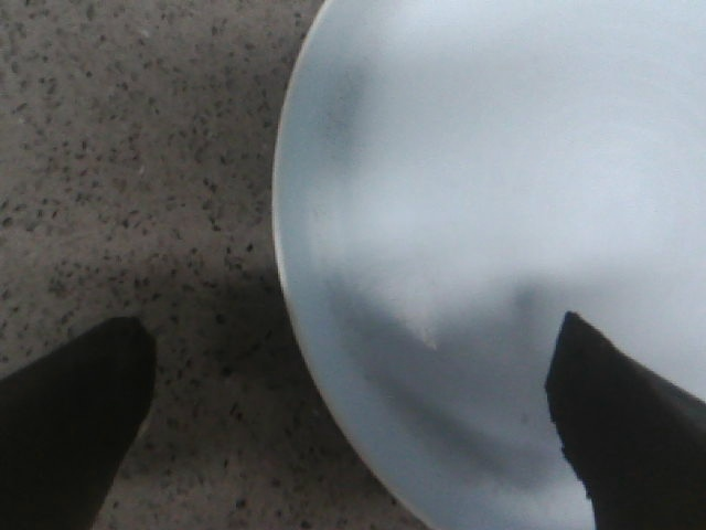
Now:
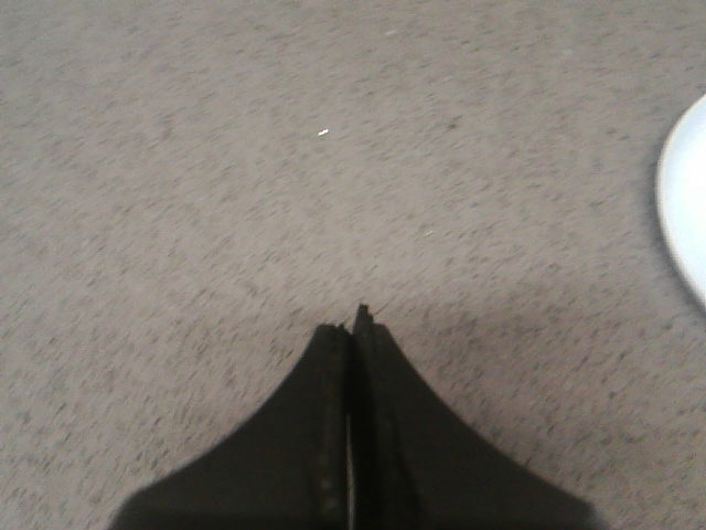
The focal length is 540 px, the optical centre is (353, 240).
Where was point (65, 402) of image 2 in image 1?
out of view
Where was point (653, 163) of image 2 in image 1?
out of view
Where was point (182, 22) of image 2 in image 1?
out of view
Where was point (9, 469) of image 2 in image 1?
out of view
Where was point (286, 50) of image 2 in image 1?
out of view
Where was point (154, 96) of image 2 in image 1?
out of view
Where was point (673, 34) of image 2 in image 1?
out of view
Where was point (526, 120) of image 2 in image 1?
out of view
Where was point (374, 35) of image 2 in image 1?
out of view
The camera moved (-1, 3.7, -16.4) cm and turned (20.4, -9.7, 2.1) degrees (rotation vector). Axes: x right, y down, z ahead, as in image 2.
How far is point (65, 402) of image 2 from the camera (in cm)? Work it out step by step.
Same point in image 1: out of view, so can't triangulate
Depth ~ 28.7 cm
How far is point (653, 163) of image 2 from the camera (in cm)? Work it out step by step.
Same point in image 1: out of view, so can't triangulate
Depth ~ 30.5 cm
